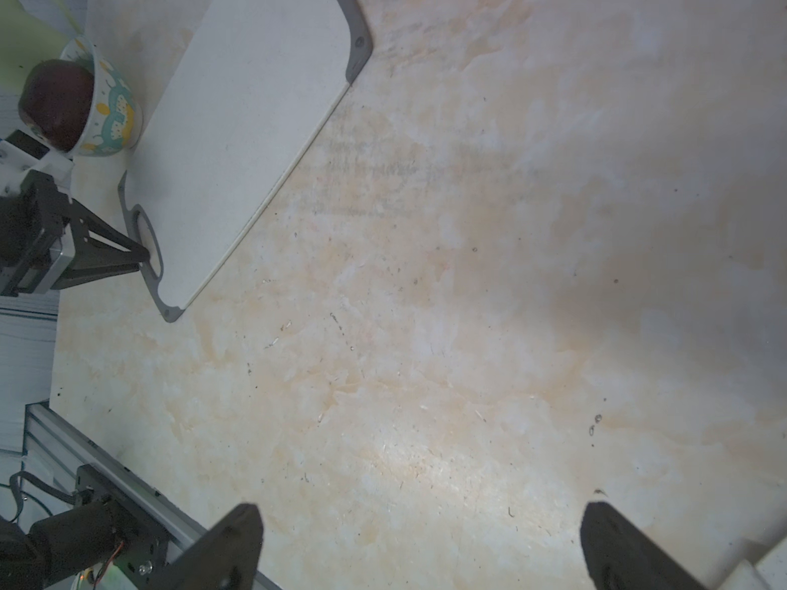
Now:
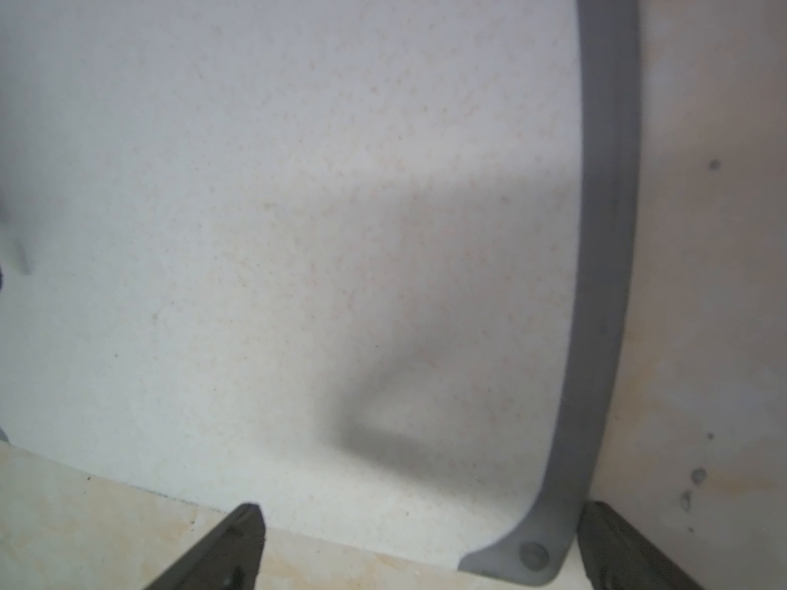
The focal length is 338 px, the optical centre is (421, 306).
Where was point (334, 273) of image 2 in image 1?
[441, 282]
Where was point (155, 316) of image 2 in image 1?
[338, 286]
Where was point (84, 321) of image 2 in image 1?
[293, 282]
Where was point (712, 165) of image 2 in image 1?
[611, 268]
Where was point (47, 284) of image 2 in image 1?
[277, 259]
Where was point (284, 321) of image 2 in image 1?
[409, 300]
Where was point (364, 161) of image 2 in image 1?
[467, 236]
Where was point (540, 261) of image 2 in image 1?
[537, 294]
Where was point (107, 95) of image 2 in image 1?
[347, 178]
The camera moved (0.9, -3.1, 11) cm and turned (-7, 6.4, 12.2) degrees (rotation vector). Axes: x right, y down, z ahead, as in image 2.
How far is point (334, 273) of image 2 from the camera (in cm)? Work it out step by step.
Match in image 1: (441, 282)
Lens distortion: small
With the camera's turn undone = (441, 282) rotated by (7, -6.4, -12.2) degrees = (393, 240)
Disparity in x = 393 - 334 = 59 px
Pixels from centre = 393 - 421 = -28 px
Depth = (focal length * move right - pixels from centre * move ahead) / disparity = (338 * 0.9 - (-28) * 11) / 59 = (304.2 - (-308)) / 59 = 612.2 / 59 = 10.4 cm
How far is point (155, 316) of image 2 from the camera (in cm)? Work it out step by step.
Match in image 1: (338, 286)
Lens distortion: small
With the camera's turn undone = (338, 286) rotated by (7, -6.4, -12.2) degrees = (289, 266)
Disparity in x = 289 - 155 = 134 px
Pixels from centre = 289 - 421 = -132 px
Depth = (focal length * move right - pixels from centre * move ahead) / disparity = (338 * 0.9 - (-132) * 11) / 134 = (304.2 - (-1452)) / 134 = 1756.2 / 134 = 13.1 cm
